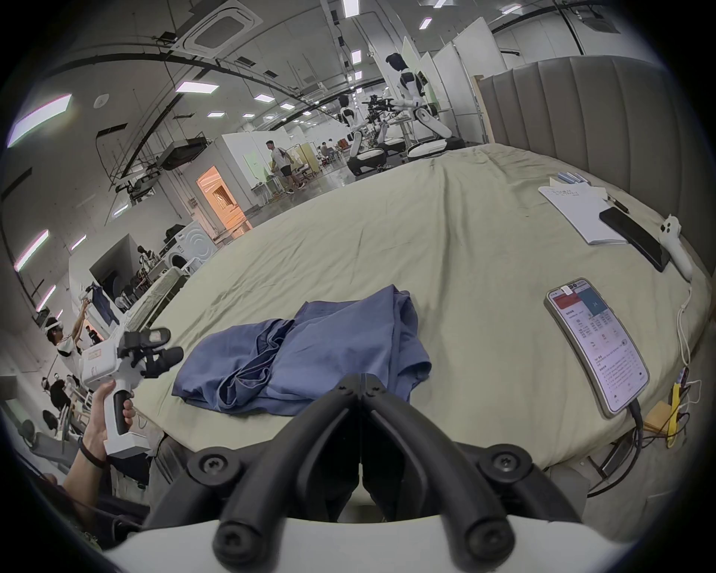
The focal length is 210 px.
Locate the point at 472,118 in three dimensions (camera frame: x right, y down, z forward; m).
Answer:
(1.808, -2.667, 2.323)

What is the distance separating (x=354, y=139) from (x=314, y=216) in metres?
3.417

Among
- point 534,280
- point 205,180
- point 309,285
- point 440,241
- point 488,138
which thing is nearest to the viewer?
point 534,280

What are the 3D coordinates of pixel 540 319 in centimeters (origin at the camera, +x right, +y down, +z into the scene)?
(19.1, 3.4, 16.7)

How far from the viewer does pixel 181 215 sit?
18.470ft

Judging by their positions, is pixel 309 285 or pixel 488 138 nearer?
pixel 309 285

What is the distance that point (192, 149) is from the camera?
14.919ft

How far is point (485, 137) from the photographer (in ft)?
7.543

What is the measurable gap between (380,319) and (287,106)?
8.946 meters

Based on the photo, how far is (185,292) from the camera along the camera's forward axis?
86.8cm

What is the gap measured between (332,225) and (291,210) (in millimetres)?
610

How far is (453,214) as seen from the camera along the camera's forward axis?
380 millimetres

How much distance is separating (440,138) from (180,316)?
2.905 metres

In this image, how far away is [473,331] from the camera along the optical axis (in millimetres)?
198

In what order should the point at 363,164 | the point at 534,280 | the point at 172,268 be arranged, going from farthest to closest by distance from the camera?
the point at 363,164 > the point at 172,268 > the point at 534,280

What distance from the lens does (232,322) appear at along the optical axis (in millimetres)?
406

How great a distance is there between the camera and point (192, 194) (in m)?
5.859

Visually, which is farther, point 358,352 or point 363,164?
point 363,164

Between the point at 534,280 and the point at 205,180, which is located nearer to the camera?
the point at 534,280

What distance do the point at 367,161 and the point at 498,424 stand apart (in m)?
3.995

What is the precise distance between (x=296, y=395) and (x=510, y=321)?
0.768 ft

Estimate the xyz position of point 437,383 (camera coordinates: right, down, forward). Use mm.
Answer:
(74, 90, 176)

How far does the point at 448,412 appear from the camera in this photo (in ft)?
0.495
